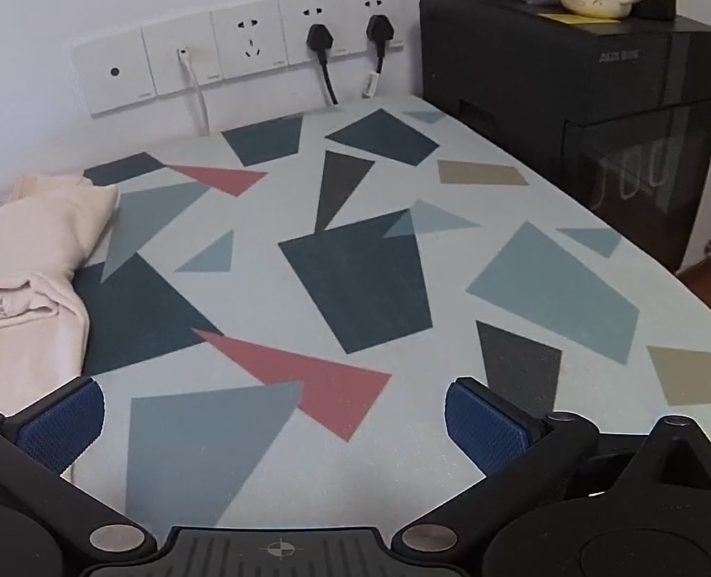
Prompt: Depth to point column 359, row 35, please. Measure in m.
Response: 0.634 m.

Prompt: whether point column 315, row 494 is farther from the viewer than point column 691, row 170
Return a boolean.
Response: False

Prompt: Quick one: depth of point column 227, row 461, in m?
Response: 0.271 m.

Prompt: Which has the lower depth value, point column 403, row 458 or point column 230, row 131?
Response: Point column 403, row 458.

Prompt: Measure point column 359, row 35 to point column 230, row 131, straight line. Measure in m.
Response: 0.211 m.

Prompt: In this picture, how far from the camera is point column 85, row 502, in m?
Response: 0.060 m.

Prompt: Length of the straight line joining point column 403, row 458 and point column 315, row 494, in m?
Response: 0.049 m.

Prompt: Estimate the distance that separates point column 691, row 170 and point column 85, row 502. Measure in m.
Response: 0.738 m.

